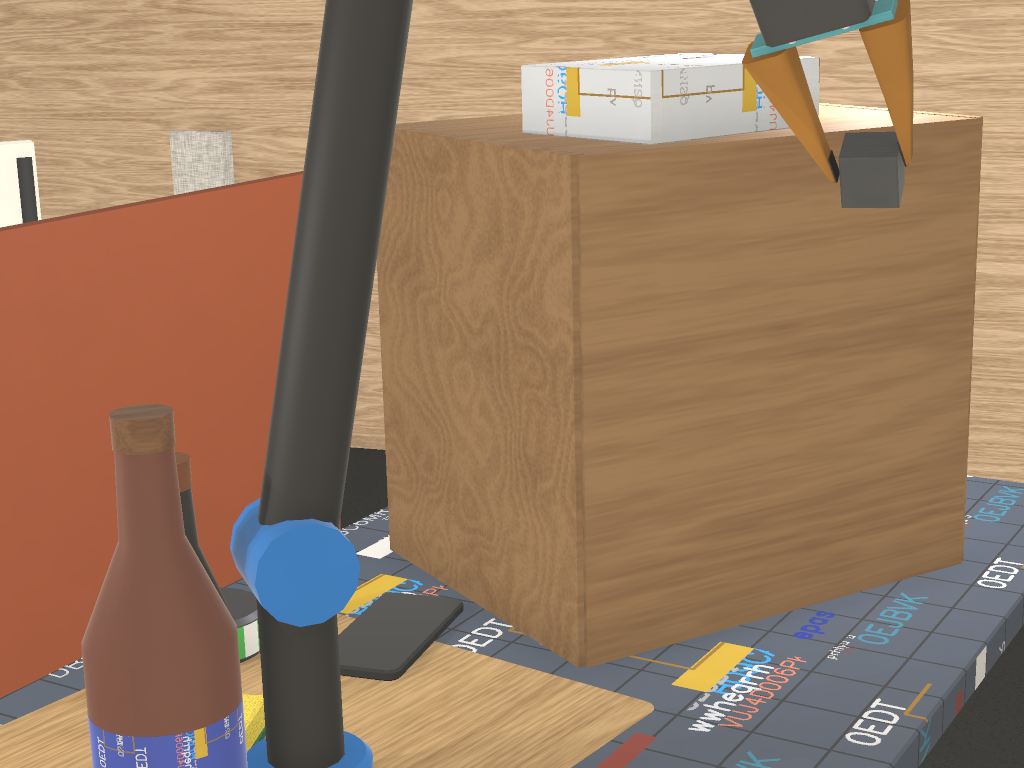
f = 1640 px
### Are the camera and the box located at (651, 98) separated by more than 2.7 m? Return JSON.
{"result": false}

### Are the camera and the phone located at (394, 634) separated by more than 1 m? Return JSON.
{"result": true}

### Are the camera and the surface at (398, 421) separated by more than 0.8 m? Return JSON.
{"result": true}

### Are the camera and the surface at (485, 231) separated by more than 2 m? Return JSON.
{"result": false}

